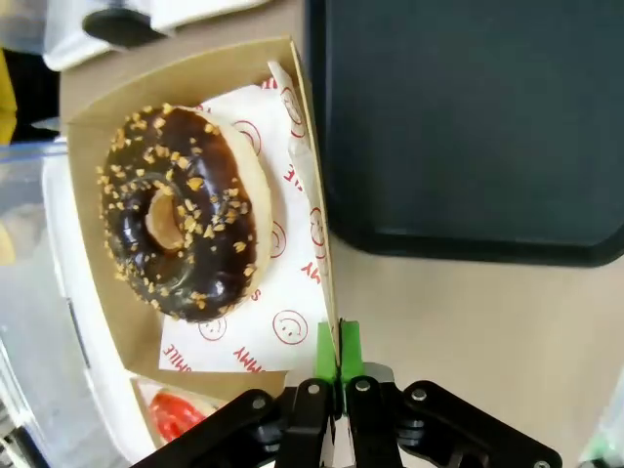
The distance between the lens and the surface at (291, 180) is 14.3cm.
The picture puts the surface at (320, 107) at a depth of 23.9cm.
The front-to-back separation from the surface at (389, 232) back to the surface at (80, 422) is 11.3cm.
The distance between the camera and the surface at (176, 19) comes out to 22.9cm.
